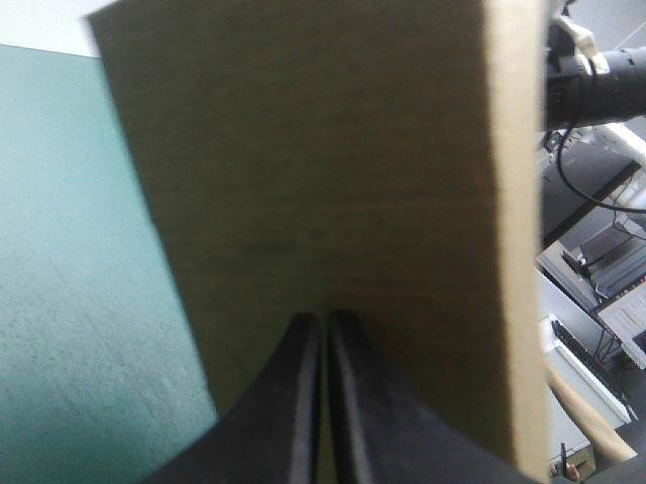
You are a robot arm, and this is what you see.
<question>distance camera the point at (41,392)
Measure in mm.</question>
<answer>Roughly 342 millimeters</answer>
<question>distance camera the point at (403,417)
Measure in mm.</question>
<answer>Roughly 73 millimeters</answer>
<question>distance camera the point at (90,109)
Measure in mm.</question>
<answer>Roughly 633 millimeters</answer>
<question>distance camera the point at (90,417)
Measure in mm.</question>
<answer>Roughly 351 millimeters</answer>
